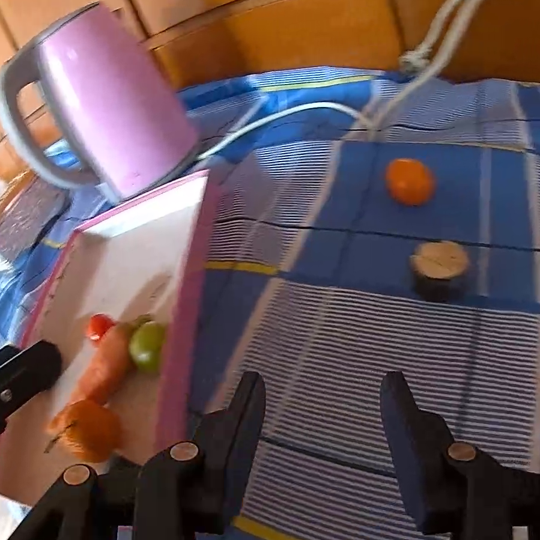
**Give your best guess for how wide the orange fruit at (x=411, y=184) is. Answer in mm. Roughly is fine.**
About 36 millimetres

